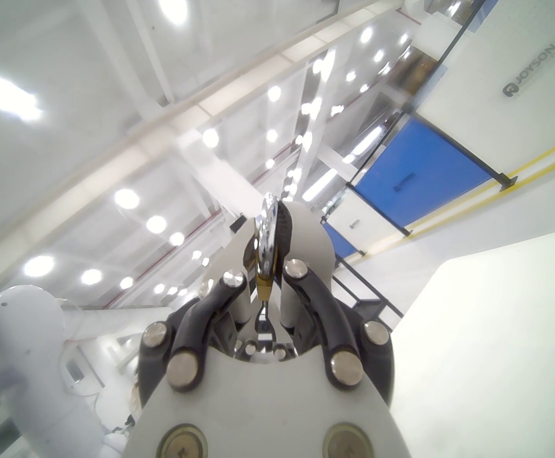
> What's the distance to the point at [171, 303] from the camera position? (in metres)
6.984 m.
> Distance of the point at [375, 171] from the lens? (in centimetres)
284.8 cm.
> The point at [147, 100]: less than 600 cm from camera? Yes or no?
Yes.
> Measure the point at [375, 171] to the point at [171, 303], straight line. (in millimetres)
7054 mm.
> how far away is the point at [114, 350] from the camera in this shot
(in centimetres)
521.8 cm.
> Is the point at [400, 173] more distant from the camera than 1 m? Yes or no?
Yes.
